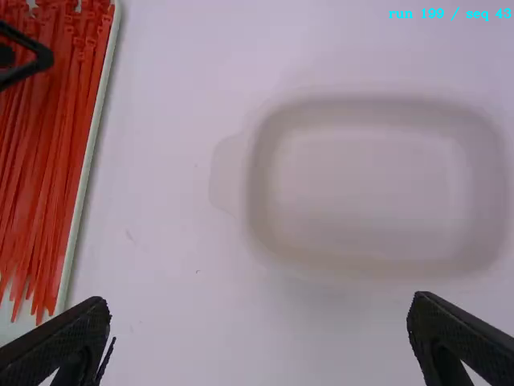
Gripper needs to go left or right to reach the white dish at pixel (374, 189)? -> right
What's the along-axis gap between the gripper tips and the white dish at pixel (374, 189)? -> around 16.8 centimetres
